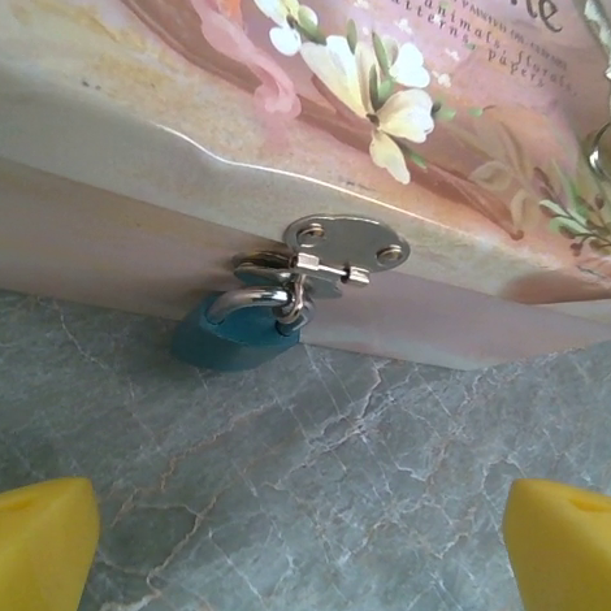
Query: For the small teal padlock, give the up-or-down offset from the gripper's boresight in the wrist image.
Result: up 21mm
Query: Is the small teal padlock right of the gripper or left of it?
Result: left
Query: How far ahead of the fingertips, along the approach axis, is the small teal padlock?
Result: roughly 28mm
